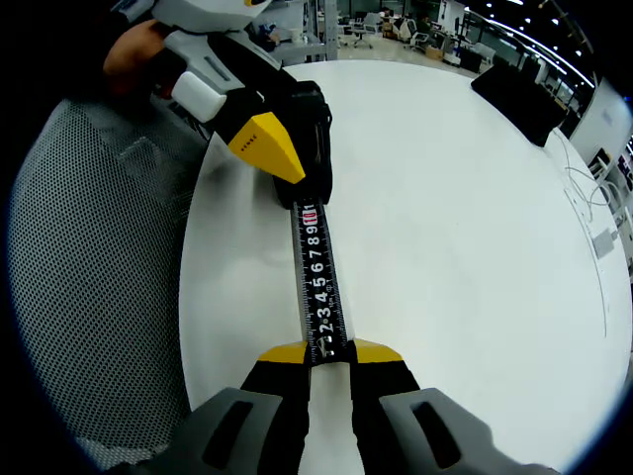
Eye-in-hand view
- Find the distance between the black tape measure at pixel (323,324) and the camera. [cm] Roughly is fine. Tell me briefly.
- It's roughly 12 cm from the lens.
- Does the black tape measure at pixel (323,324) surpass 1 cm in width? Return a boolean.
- True
